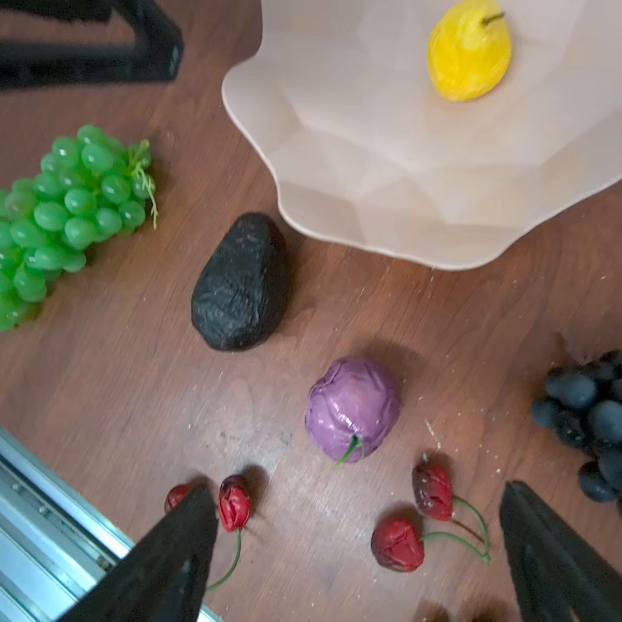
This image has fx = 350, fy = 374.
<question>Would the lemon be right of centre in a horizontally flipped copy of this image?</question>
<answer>no</answer>
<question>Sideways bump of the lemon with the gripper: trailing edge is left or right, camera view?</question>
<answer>left</answer>
